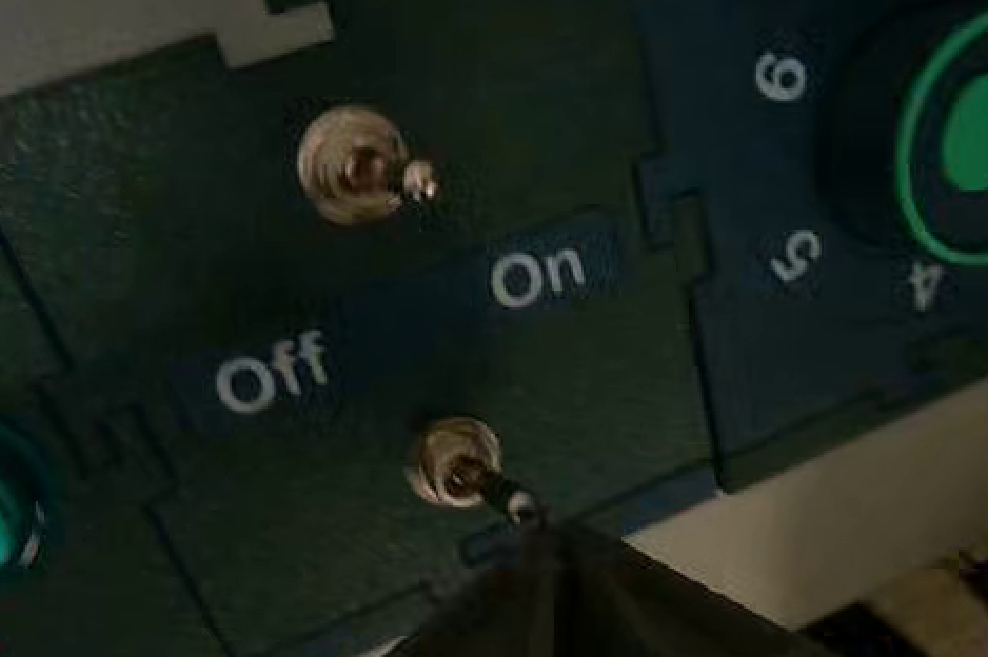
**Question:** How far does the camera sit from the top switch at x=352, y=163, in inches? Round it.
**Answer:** 5 in

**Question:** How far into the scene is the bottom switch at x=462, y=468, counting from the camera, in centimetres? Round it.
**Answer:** 16 cm

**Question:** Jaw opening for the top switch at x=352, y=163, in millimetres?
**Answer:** 17 mm

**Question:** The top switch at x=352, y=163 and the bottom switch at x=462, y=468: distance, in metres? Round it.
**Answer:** 0.05 m

